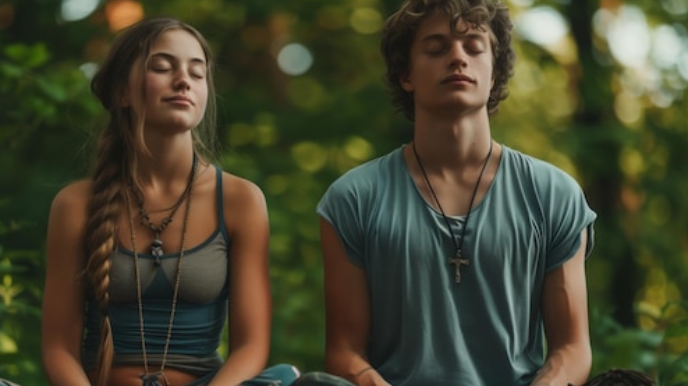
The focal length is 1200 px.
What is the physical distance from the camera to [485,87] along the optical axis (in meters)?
3.61

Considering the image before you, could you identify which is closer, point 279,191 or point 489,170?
point 489,170

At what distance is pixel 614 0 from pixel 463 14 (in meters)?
7.70

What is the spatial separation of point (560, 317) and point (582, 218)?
0.31 metres

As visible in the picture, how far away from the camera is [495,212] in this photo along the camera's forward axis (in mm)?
3630

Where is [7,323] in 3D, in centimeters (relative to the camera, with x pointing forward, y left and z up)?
(514, 145, -56)

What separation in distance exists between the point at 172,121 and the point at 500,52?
1.05 meters

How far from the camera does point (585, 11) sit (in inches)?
338

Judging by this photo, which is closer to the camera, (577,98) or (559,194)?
(559,194)

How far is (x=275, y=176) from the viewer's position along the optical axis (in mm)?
9211

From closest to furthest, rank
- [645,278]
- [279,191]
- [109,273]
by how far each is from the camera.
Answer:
[109,273] → [279,191] → [645,278]

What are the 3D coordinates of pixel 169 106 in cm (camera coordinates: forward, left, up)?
(357, 52, 26)

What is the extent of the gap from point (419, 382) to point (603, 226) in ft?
16.5

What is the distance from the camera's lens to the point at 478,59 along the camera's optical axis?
11.7 feet

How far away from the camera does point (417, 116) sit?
12.3ft

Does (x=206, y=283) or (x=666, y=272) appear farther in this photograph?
(x=666, y=272)

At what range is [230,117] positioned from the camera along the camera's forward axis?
875 cm

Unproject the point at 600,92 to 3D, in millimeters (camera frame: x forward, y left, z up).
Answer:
(7875, -1671, 652)

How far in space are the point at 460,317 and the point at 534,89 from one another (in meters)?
10.4

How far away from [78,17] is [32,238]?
1711 mm

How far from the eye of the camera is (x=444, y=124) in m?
3.67

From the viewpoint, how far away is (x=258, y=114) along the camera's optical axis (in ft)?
28.9

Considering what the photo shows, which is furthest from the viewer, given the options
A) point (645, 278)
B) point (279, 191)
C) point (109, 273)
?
point (645, 278)
